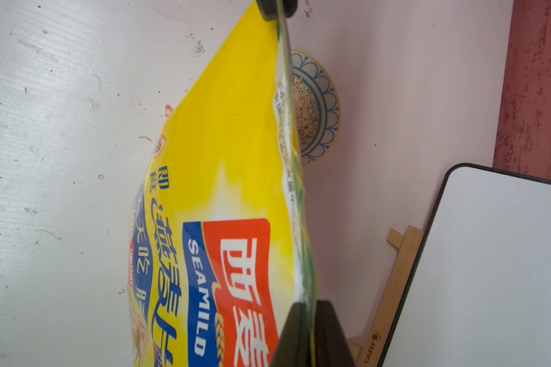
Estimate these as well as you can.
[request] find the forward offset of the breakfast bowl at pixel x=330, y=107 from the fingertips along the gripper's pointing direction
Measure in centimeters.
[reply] around 25.0 cm
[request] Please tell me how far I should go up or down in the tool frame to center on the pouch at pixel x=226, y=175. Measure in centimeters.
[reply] 2.4 cm up
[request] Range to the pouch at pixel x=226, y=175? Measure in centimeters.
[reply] around 13.1 cm
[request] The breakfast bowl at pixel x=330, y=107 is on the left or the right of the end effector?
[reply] right
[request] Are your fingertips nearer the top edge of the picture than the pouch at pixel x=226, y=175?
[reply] no
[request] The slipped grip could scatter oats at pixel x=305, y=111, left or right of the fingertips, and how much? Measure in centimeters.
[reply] 0.7 cm to the left
